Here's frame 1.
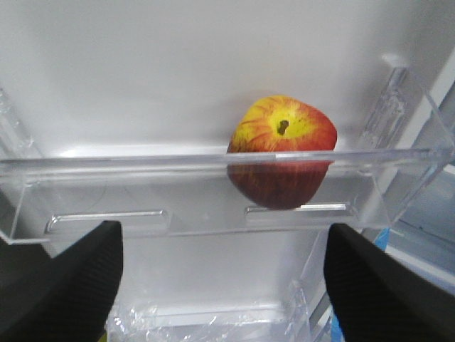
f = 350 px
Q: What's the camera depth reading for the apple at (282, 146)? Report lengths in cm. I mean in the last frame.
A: roughly 20.2 centimetres
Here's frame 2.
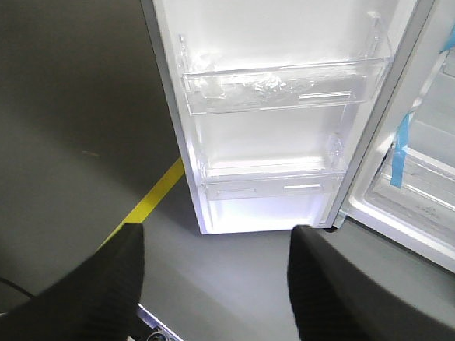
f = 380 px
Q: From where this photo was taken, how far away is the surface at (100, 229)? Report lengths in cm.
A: roughly 121.9 centimetres
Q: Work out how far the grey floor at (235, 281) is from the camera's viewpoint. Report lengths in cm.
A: roughly 113.1 centimetres
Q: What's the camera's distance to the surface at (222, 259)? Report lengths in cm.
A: roughly 117.1 centimetres
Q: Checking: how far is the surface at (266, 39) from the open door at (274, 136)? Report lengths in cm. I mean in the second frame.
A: roughly 24.3 centimetres
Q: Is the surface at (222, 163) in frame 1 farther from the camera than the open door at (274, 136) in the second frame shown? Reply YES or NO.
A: NO
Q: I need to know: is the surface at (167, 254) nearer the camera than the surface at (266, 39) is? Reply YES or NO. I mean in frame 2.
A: NO
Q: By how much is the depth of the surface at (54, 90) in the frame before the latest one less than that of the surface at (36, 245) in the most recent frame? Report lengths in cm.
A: 95.3 centimetres
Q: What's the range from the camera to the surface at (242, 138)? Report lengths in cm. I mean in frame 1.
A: roughly 21.5 centimetres
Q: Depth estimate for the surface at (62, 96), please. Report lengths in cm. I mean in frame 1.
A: roughly 23.9 centimetres
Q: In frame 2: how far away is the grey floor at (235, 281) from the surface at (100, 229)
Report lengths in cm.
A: roughly 45.4 centimetres
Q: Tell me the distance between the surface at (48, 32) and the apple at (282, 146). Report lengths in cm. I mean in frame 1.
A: roughly 15.6 centimetres
